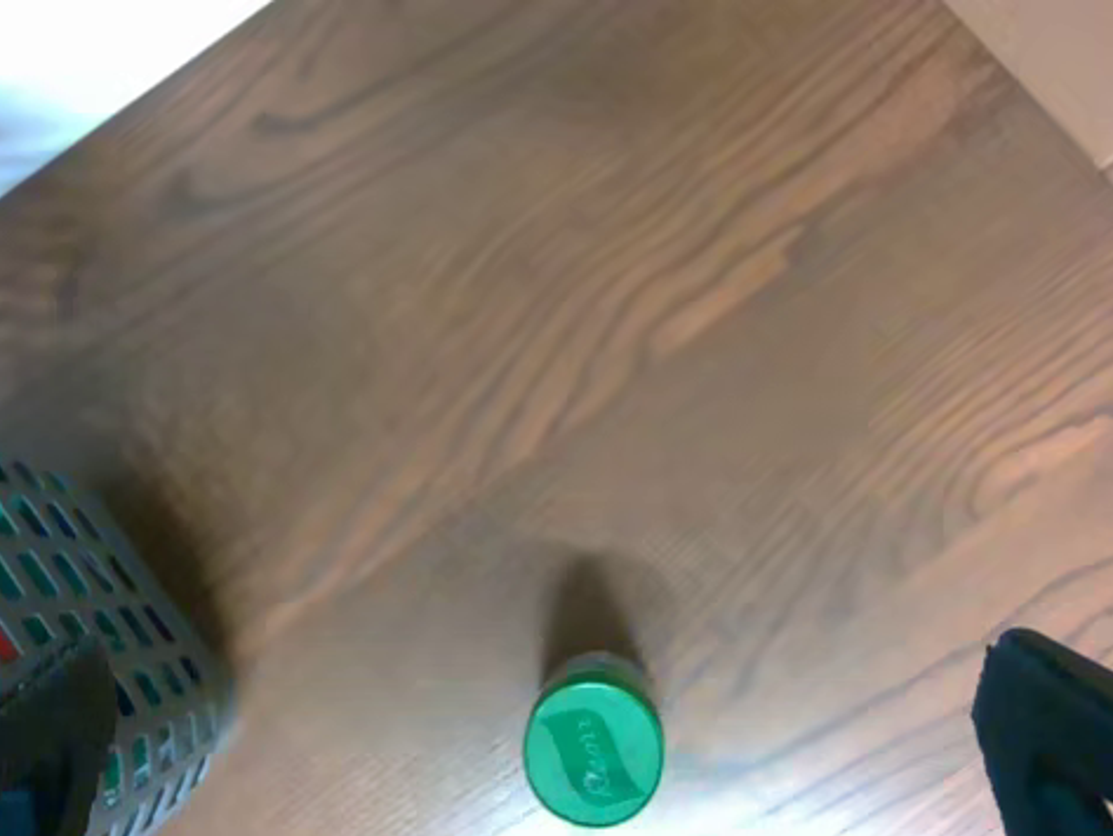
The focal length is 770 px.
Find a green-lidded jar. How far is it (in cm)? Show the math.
Pixel: (596, 742)
Endpoints: (525, 739), (662, 739)
Apparent size = 662 - 525 = 137 px
True size ~ 6.3 cm
Distance from the camera = focal length * true size / apparent size = 770 * 6.3 / 137 = 35.4 cm
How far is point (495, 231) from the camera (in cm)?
47.5
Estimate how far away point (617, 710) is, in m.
0.352
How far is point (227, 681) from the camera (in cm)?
44.8
